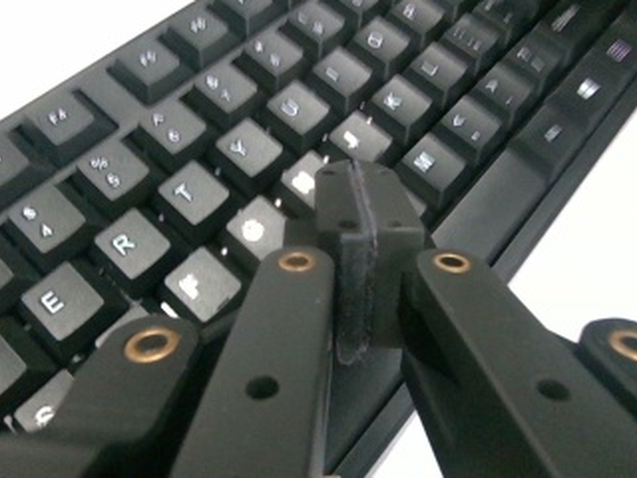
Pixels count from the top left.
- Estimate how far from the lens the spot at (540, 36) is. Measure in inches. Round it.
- The spot at (540, 36) sits about 6 inches away.
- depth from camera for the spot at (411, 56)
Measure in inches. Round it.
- It's roughly 5 inches from the lens.
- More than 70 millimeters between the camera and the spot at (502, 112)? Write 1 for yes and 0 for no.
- 1
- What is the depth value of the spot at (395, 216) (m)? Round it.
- Around 0.08 meters.
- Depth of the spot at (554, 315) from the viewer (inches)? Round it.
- About 5 inches.
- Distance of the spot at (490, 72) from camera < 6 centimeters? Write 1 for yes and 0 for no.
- 0
